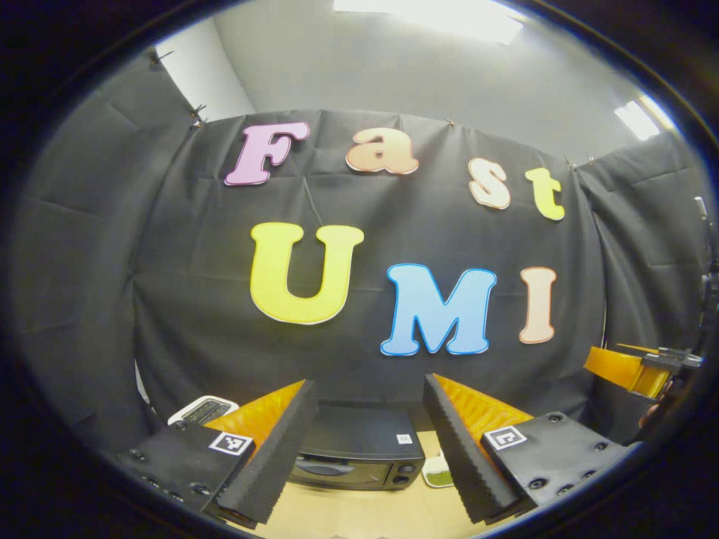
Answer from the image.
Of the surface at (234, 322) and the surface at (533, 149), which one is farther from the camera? the surface at (533, 149)
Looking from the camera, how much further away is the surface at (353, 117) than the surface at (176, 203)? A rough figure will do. approx. 10 cm
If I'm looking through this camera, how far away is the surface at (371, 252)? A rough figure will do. approx. 72 cm
